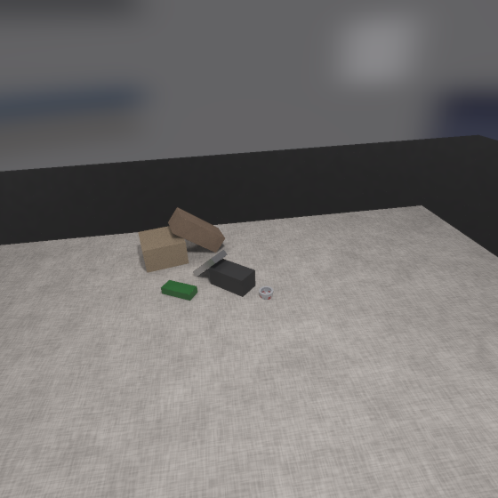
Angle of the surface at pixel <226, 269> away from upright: 89°
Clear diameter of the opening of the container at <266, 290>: 2.2 cm
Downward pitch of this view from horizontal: 30°
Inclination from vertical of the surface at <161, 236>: 90°
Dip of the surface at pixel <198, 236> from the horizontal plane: 90°
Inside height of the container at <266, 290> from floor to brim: 1.1 cm
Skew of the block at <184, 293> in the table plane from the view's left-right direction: 23°
